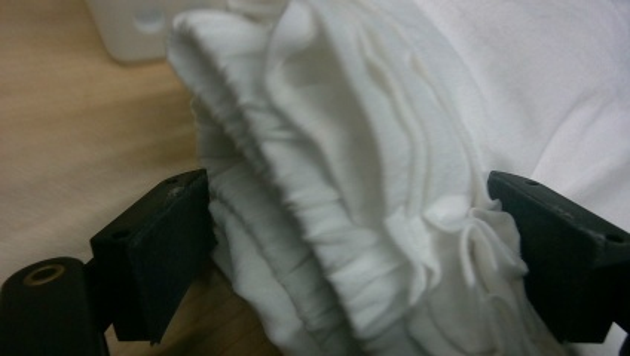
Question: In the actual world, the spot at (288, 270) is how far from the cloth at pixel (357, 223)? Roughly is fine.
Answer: Around 2 cm.

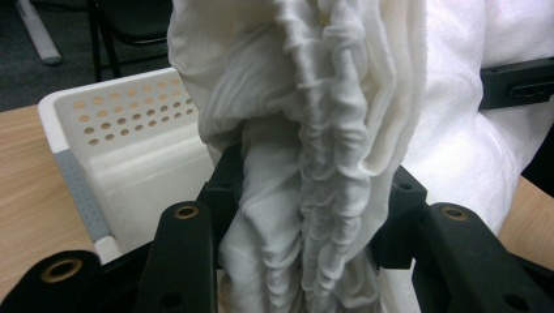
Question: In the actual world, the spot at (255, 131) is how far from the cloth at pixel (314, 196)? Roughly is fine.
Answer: Around 3 cm.

